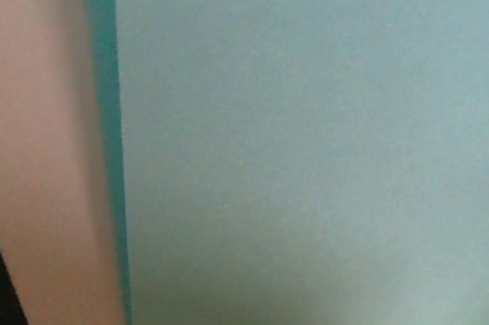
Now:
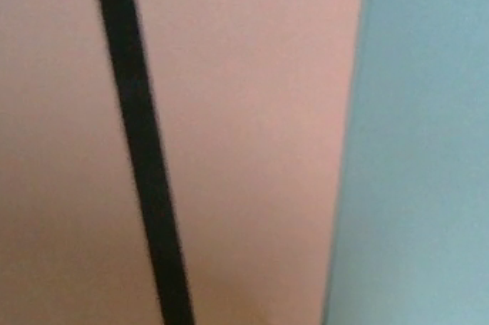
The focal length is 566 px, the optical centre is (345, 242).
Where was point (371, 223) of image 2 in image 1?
[241, 156]
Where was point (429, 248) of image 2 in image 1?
[329, 188]
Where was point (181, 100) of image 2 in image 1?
out of view
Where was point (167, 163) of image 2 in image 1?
out of view
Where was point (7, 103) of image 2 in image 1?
out of view
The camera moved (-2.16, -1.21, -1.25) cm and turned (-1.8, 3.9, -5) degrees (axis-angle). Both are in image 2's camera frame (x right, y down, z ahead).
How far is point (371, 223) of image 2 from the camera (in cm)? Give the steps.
Same point in image 1: (241, 156)
Lens distortion: small
Corrected for the turn = (241, 156) rotated by (1.8, -3.9, 5) degrees = (209, 126)
Parallax in x = 209 − 371 = -162 px
Pixels from centre = 209 − 345 = -136 px
Depth = (focal length × move right − pixels from centre × move ahead) / parallax = (566 × (-2.16) − (-136) × (-1.25)) / (-162) = (-1222.56 − 170) / (-162) = -1392.56 / (-162) = 8.6 cm
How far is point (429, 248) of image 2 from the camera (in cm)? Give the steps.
Same point in image 1: (329, 188)
Lens distortion: small
Corrected for the turn = (329, 188) rotated by (1.8, -3.9, 5) degrees = (296, 167)
Parallax in x = 296 − 429 = -133 px
Pixels from centre = 296 − 345 = -49 px
Depth = (focal length × move right − pixels from centre × move ahead) / parallax = (566 × (-2.16) − (-49) × (-1.25)) / (-133) = (-1222.56 − 61.25) / (-133) = -1283.81 / (-133) = 9.7 cm
